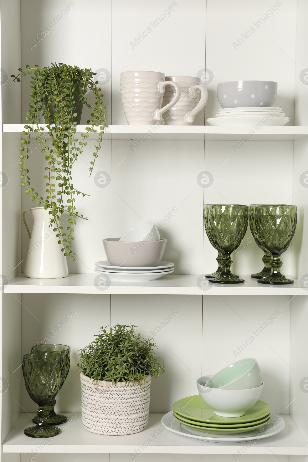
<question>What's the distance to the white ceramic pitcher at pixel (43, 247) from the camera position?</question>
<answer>It's roughly 135.5 cm from the lens.</answer>
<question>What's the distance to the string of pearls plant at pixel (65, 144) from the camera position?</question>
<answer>It's roughly 128.1 cm from the lens.</answer>
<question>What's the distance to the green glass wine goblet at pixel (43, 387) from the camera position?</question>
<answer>It's roughly 131.7 cm from the lens.</answer>
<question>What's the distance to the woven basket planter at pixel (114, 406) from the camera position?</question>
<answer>It's roughly 129.7 cm from the lens.</answer>
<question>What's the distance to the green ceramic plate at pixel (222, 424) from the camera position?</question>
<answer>It's roughly 129.3 cm from the lens.</answer>
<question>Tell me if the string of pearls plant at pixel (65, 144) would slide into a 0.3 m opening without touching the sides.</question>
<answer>Yes</answer>
